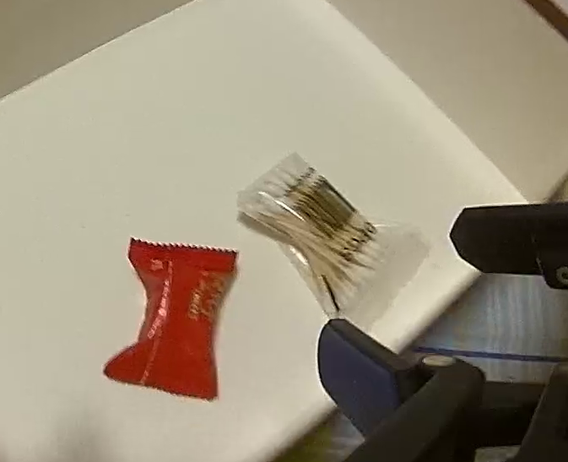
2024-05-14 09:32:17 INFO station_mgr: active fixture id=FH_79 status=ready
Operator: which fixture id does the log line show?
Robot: The fixture id is FH_79.
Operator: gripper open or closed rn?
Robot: open
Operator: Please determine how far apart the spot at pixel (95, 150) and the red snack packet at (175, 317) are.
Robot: 108 mm
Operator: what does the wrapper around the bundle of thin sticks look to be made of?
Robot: It looks like clear, thin plastic.
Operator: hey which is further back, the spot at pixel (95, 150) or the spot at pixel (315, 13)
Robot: the spot at pixel (315, 13)
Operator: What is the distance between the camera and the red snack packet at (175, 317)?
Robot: 282 mm
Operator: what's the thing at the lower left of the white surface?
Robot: a small red sealed packet
